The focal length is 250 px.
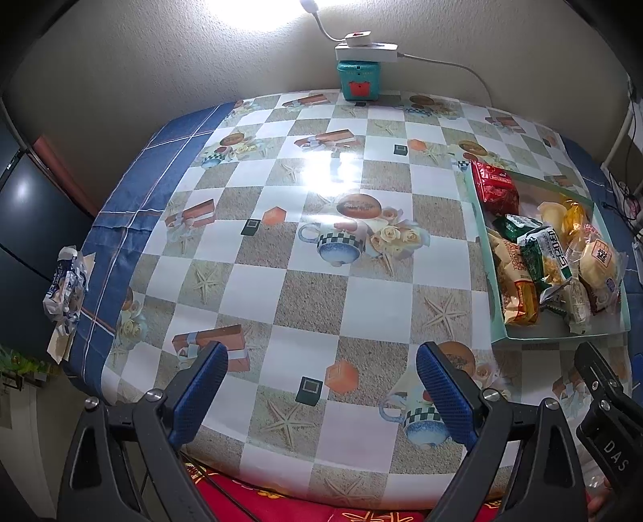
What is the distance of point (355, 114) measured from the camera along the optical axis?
1.269 ft

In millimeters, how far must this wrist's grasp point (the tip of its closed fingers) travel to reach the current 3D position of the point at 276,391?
117

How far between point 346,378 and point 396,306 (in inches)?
3.31

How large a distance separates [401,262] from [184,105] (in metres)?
0.723

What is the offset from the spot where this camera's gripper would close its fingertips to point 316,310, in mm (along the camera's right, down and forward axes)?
(-4, 0, 113)

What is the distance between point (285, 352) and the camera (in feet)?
0.752

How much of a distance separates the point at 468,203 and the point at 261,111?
45.4 cm

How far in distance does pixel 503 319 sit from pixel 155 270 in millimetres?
425

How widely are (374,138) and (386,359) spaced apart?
0.326m

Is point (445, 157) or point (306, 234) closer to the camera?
point (306, 234)

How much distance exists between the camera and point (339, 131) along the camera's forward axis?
14.34 inches

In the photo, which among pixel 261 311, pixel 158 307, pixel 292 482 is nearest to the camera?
pixel 292 482

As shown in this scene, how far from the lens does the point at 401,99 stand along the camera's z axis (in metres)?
0.400

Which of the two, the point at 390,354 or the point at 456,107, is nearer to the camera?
the point at 390,354

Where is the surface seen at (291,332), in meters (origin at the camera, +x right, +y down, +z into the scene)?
(-0.029, 0.056, 0.238)

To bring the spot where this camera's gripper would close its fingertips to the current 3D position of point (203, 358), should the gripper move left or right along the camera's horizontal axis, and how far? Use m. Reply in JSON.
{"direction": "left", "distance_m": 0.050}

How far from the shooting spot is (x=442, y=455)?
0.524 feet

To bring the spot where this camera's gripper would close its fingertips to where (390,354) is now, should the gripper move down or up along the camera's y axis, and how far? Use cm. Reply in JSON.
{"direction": "down", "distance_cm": 3.9}

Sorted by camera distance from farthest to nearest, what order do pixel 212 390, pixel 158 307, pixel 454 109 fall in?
pixel 454 109 > pixel 158 307 > pixel 212 390

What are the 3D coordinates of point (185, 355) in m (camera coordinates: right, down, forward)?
(-0.153, 0.090, 0.239)

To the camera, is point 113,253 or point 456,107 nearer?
point 113,253

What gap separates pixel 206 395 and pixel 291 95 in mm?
591

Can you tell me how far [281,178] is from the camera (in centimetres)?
33.1

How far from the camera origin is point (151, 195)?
1.248ft

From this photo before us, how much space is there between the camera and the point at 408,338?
219 mm

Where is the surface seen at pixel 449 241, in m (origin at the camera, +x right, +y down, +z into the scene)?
(0.148, -0.040, 0.254)

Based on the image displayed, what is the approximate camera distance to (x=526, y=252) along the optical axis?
18.3 centimetres
